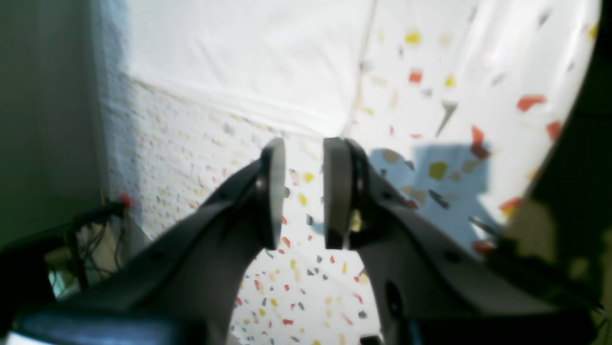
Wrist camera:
<question>Estimate how far from the lens pixel <489, 113> is. No need to be exact.</question>
<answer>15 cm.</answer>
<question>Pixel <144, 137> — depth? No need to be exact.</question>
<answer>49 cm.</answer>
<question>Determine whether pixel <53, 49> or pixel <187, 143> is closer to the camera.</question>
<answer>Pixel <187, 143>.</answer>
<question>Which of pixel <50, 221> and pixel <268, 123> is the camera farther from?</question>
<answer>Pixel <50, 221>.</answer>
<question>Based on this photo, what's the distance between pixel <15, 160> and pixel <268, 123>? No need to be exact.</question>
<answer>66 cm.</answer>
<question>Looking at this photo, what's the depth of pixel <15, 160>? No need to be exact.</question>
<answer>55 cm.</answer>
<question>Report the point-to-point distance between pixel <53, 49> and pixel <144, 137>. No need to be exact.</question>
<answer>32 cm.</answer>
